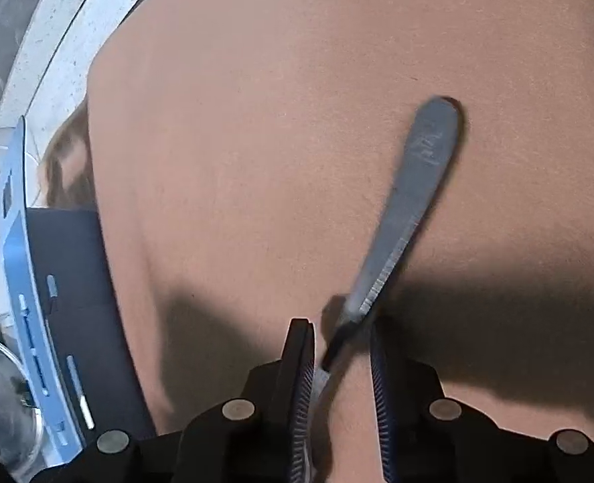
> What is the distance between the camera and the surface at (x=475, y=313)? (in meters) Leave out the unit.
0.101
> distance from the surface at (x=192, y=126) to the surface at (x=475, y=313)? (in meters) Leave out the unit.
0.137
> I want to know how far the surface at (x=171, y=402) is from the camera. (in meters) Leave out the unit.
0.226
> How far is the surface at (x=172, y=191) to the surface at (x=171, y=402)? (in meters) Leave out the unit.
0.126
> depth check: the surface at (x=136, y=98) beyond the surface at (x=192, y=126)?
yes
